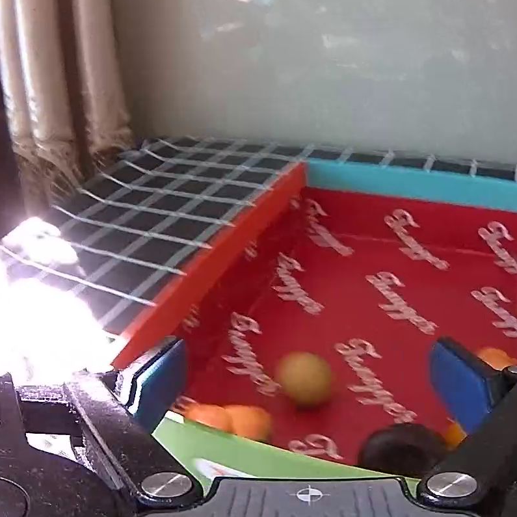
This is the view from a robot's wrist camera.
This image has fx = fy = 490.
[request] Point to the red box.
[reply] (207, 273)
[request] Give a pixel on a yellowish round fruit, and its distance along the optical axis in centimeters.
[reply] (305, 378), 21.3 centimeters
